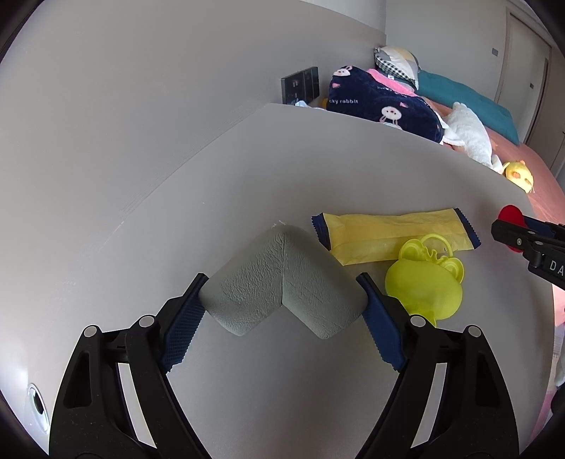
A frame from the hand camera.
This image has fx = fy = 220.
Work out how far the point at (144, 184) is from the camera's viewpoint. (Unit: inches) 7.9 in
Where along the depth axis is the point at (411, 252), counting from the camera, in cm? 12.2 cm
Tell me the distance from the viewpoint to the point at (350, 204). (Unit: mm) 183 mm
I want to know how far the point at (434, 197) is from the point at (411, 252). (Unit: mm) 106 mm
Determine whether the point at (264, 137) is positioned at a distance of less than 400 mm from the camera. yes
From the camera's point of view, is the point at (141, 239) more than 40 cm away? no
